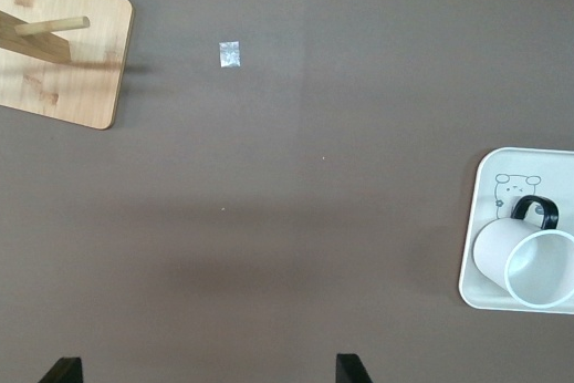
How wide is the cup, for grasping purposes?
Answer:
9.2 centimetres
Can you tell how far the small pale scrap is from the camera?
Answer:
52.8 centimetres
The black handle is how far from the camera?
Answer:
54.0 centimetres
